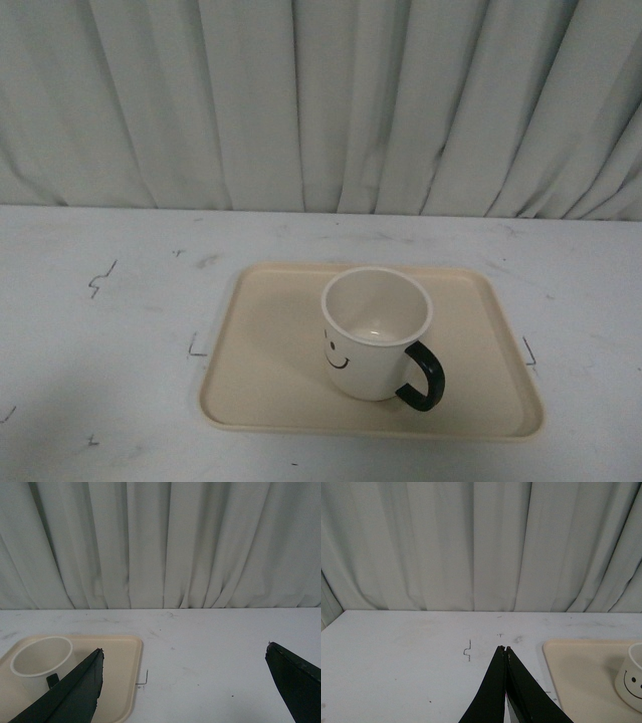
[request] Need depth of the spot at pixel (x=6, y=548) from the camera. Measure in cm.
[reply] Roughly 51.3 centimetres.
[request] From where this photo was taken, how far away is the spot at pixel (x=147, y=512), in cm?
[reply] It's about 45.9 centimetres away.
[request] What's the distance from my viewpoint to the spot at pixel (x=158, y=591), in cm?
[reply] It's 58.8 centimetres away.
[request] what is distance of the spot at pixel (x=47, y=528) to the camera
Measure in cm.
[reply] Around 49.8 centimetres.
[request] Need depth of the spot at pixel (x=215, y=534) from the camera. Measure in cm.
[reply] I'd estimate 50.5 centimetres.
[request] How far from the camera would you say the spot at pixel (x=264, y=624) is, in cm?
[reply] About 56.3 centimetres.
